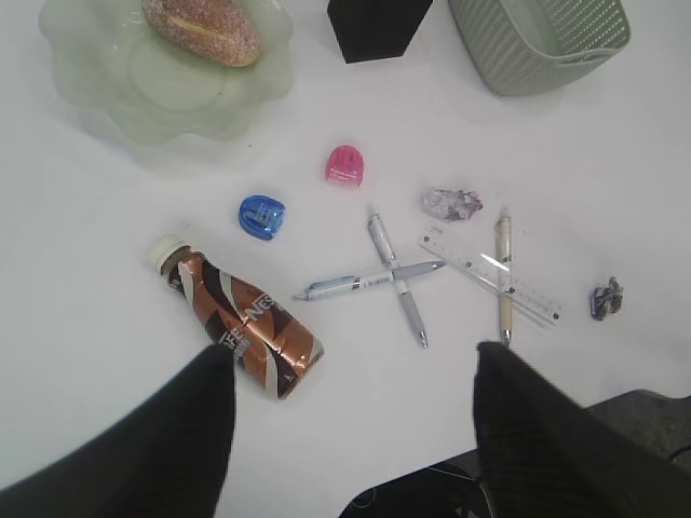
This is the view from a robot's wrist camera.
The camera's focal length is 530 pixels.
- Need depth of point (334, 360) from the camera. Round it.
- 48 centimetres
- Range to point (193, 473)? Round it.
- 9 centimetres
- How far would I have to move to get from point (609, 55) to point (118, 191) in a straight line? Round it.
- 52 centimetres
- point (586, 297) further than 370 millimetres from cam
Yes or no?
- Yes
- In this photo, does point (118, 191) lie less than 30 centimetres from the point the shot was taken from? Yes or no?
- No
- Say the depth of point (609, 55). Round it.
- 58 centimetres
